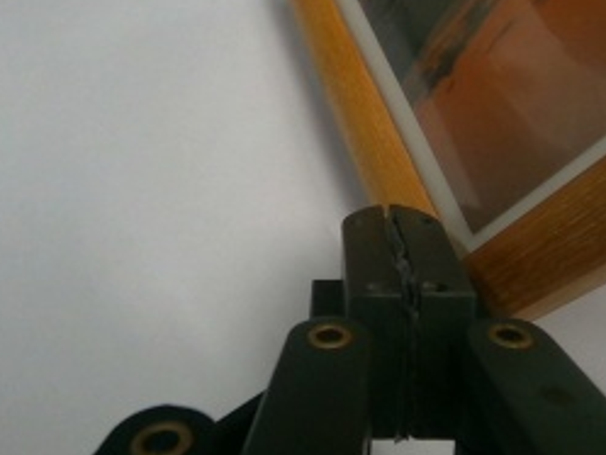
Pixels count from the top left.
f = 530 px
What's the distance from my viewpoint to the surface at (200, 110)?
Its depth is about 5.6 inches.
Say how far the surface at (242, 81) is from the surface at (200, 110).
roughly 0.6 inches
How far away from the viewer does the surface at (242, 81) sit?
About 5.8 inches from the camera.
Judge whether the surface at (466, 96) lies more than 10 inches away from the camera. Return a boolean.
false
